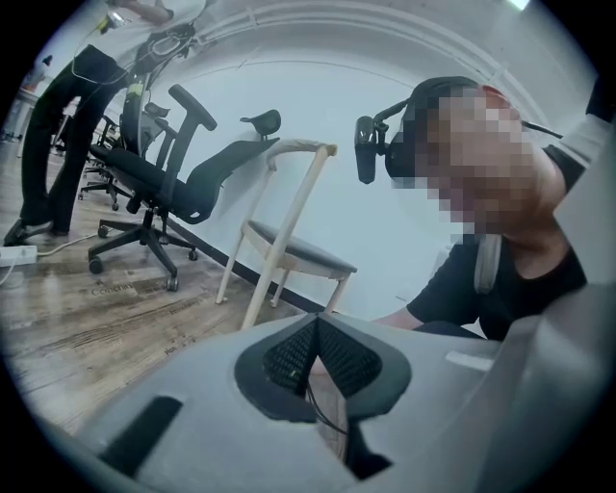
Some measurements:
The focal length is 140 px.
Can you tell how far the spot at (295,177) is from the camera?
0.945m

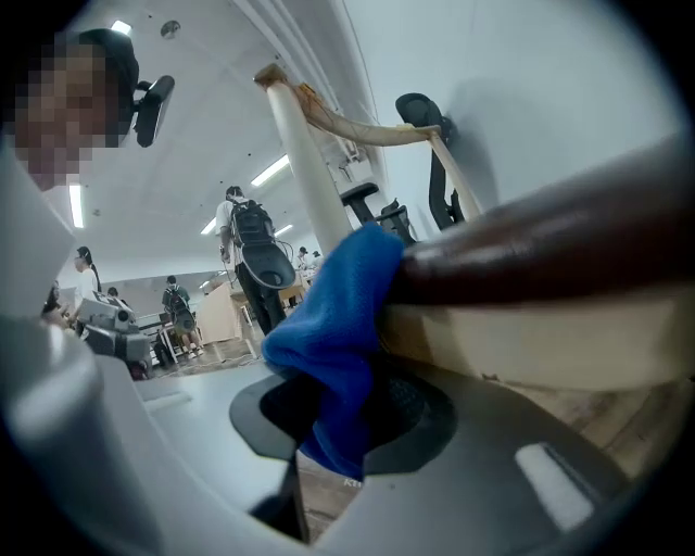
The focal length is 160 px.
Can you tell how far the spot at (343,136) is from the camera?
0.237m

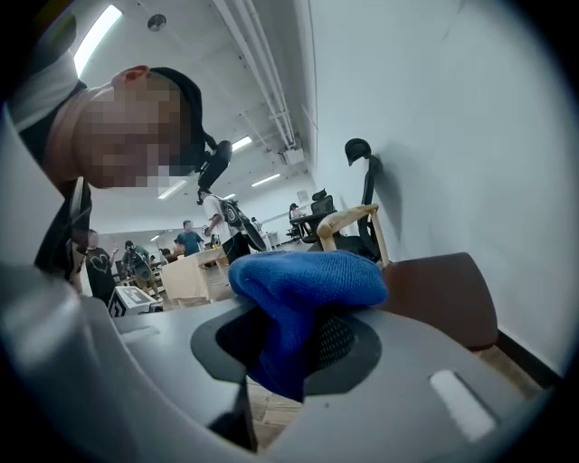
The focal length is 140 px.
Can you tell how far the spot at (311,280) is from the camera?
0.068m

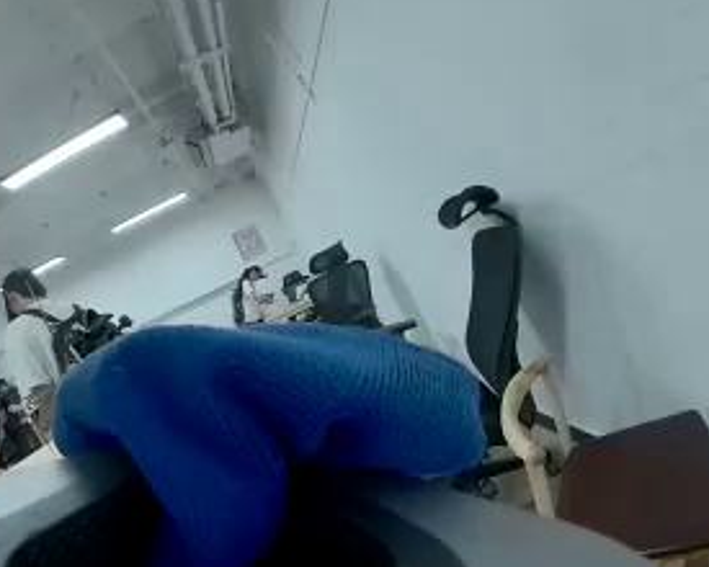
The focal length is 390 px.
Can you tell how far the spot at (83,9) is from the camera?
2.088m

